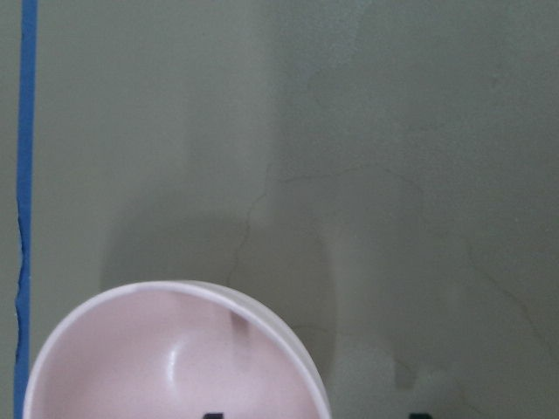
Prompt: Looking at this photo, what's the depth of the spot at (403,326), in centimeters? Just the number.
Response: 17.9

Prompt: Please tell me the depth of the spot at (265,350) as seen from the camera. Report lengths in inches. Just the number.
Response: 7.4

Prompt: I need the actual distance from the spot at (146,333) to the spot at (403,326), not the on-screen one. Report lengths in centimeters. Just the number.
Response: 11.5

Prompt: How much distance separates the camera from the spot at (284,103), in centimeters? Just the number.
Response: 18.7

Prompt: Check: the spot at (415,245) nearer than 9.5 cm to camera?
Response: no

